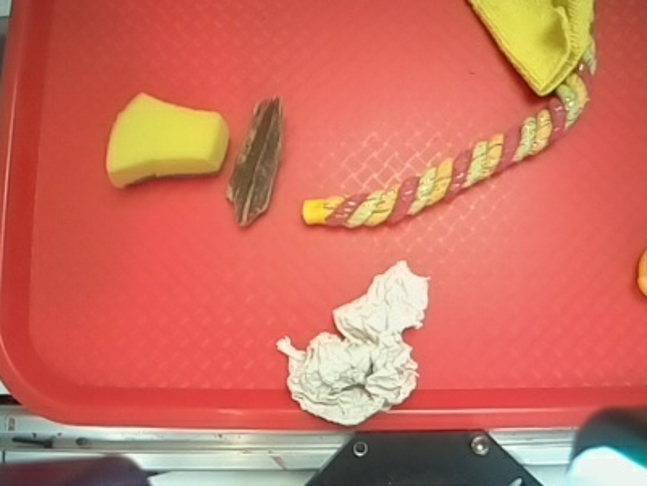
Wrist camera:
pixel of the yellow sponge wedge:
x=165, y=139
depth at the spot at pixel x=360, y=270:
29 centimeters
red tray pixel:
x=60, y=280
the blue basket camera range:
can't see any blue basket
